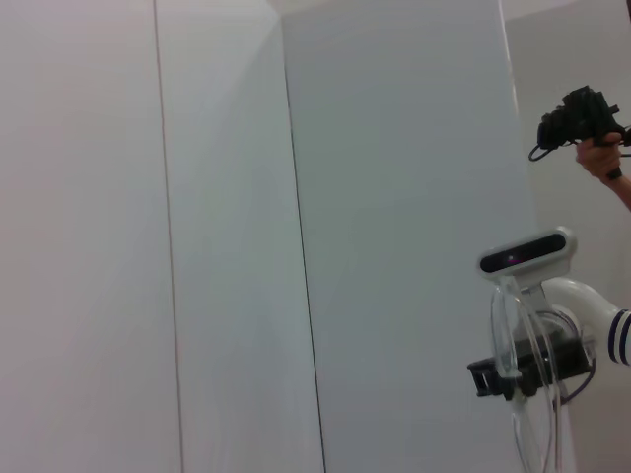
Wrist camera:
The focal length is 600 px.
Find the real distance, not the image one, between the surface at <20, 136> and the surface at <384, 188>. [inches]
~25.1 inches
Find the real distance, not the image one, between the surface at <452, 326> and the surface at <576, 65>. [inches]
~54.3 inches
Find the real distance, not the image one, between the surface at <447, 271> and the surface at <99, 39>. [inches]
~24.6 inches
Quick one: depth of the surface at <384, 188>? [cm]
About 103.4 centimeters.
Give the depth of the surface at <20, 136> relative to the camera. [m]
Roughly 0.519 meters.
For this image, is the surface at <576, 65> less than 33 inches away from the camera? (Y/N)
N
